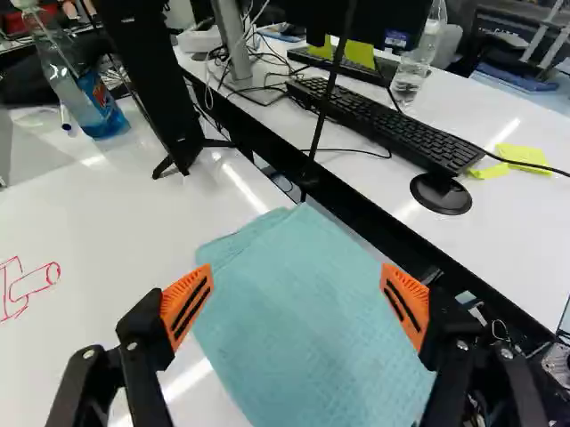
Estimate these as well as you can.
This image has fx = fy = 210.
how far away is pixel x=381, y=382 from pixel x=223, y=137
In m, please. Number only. 0.461
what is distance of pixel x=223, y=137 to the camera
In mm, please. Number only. 438
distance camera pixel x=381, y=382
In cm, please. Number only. 19.3
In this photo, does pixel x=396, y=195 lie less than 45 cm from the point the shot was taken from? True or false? true
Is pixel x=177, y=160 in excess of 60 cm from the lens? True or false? false
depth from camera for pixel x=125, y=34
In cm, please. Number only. 18.3
